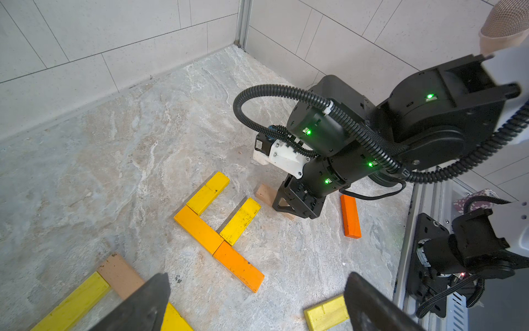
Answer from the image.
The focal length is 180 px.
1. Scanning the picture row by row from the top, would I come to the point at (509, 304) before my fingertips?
No
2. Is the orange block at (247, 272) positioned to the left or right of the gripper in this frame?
Left
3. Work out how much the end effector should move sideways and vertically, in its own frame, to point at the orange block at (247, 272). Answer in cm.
1.6 cm to the left; 18.1 cm down
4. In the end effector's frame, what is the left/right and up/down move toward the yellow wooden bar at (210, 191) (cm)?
8.8 cm to the left; 10.0 cm down
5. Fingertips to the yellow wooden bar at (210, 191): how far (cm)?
27.2 cm
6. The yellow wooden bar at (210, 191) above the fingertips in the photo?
Yes
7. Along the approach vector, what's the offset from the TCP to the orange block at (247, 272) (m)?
0.136 m
